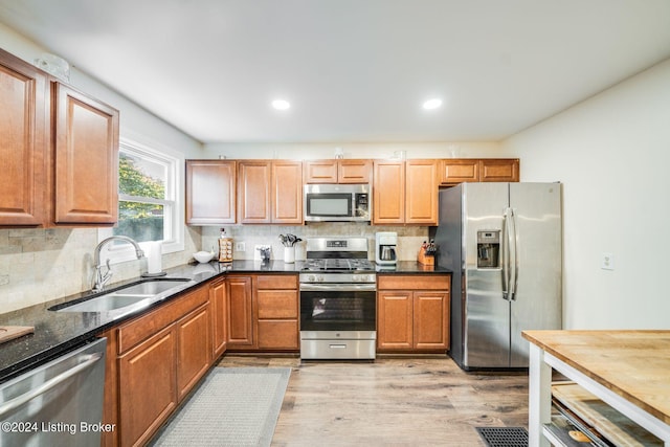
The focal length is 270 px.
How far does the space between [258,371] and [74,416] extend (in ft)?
5.33

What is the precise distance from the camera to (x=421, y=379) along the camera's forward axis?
8.21 ft

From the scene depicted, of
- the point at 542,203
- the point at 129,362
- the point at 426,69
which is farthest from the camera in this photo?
the point at 542,203

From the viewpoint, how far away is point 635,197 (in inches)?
74.2

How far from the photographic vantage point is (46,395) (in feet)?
3.40

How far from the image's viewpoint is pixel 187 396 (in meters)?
2.20

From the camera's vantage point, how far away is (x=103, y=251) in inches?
82.4

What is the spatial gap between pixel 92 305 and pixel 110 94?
1596 millimetres

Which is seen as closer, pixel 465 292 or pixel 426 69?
pixel 426 69

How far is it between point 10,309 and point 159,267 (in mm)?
1017

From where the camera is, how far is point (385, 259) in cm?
309

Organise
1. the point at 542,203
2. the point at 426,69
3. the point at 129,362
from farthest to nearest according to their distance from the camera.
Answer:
the point at 542,203 > the point at 426,69 > the point at 129,362

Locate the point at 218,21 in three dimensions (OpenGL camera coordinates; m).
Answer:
(-0.60, 1.04, -1.38)

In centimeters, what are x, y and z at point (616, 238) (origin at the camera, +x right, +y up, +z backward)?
(212, -11, -202)

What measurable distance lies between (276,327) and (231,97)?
2.26 m

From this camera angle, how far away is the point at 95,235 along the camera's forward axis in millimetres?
1999

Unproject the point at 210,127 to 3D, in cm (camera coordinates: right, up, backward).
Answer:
(-137, 106, -296)

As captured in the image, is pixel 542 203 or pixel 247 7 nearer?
pixel 247 7

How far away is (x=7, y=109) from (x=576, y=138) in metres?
3.78

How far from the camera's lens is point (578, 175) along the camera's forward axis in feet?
7.73

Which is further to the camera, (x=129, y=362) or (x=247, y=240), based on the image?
(x=247, y=240)

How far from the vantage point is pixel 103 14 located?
52.6 inches

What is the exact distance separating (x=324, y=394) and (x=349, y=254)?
1634mm
